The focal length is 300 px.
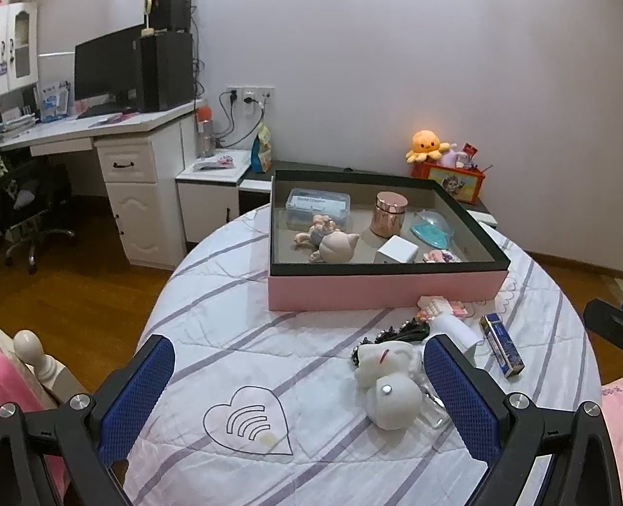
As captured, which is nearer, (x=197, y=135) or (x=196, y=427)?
(x=196, y=427)

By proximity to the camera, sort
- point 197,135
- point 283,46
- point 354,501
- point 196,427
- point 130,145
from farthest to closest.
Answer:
point 197,135 → point 283,46 → point 130,145 → point 196,427 → point 354,501

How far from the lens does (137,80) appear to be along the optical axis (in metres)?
0.990

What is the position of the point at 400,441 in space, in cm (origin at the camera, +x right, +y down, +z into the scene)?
(7.0, 14.4, 19.3)

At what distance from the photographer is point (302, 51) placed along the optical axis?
119.8 cm

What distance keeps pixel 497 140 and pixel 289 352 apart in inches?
63.71

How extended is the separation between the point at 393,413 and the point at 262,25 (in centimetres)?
154.2

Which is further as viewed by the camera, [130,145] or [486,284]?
[130,145]

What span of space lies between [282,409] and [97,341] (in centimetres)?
115.2

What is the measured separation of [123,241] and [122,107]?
2.264 ft

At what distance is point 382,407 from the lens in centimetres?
18.1

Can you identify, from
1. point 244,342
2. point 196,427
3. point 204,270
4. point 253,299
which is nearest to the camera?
point 196,427

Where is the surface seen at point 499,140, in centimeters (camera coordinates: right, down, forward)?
(101.4, -59.4, 131.1)

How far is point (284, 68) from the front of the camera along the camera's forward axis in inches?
49.32

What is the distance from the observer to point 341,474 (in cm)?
17.1

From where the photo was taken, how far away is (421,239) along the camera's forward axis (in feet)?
1.385

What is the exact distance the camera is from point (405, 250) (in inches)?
14.09

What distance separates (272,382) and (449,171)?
4.284 ft

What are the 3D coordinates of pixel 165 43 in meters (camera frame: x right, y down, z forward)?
(-0.599, -0.879, 0.934)

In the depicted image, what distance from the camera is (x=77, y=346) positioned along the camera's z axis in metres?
0.916

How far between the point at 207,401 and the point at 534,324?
1.226 feet

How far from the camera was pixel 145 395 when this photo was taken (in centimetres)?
7.7

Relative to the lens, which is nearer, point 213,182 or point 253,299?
point 253,299
